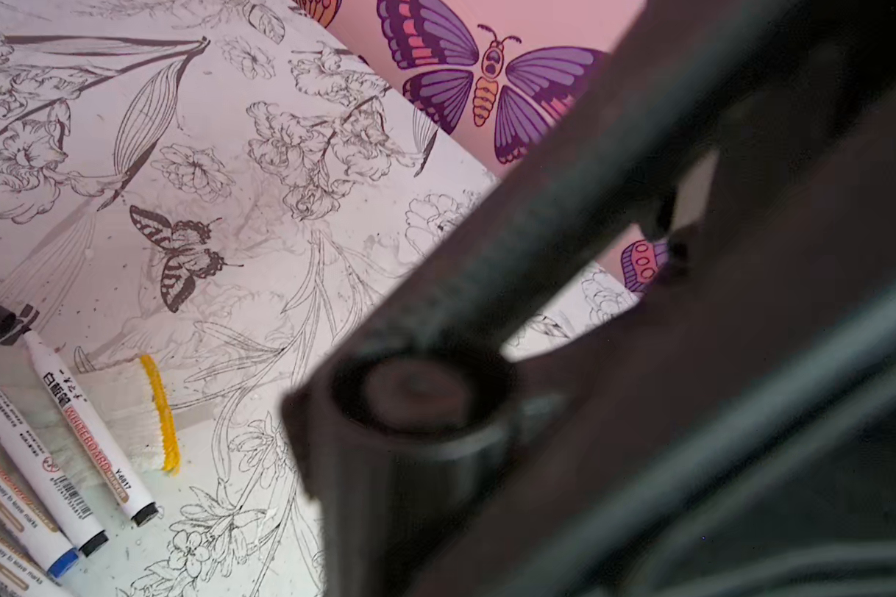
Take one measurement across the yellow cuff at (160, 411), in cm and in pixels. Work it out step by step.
Actual size: about 7.1 cm
Opposite edges: (149, 355), (174, 475)
Size in the image = sqrt((174 - 149)^2 + (475 - 355)^2) = 123 px
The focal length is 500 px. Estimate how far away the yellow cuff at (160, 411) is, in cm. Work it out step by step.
Distance from the camera = focal length * actual size / size in the image = 500 * 7.1 / 123 = 28.9 cm
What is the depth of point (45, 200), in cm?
34.3
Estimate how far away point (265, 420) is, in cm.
32.6
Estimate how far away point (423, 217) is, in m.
0.49
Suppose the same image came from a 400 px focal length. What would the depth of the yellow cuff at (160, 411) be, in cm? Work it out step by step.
Distance from the camera = focal length * actual size / size in the image = 400 * 7.1 / 123 = 23.1 cm
